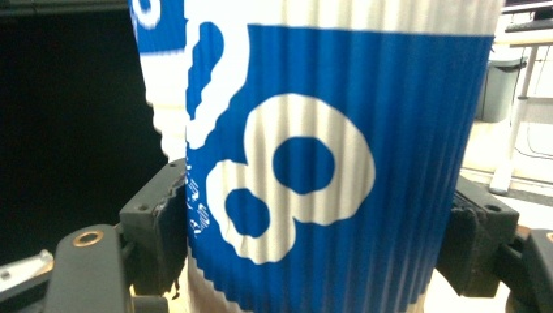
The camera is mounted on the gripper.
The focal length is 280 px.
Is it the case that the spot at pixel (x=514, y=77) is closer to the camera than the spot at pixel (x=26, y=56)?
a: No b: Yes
a
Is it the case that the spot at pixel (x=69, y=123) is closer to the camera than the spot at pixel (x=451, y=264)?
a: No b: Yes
a
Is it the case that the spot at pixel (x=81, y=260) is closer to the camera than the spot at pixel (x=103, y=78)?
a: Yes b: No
a
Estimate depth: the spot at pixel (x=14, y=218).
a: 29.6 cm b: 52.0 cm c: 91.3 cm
c
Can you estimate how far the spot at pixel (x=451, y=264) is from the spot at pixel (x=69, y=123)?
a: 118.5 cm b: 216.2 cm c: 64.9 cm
a
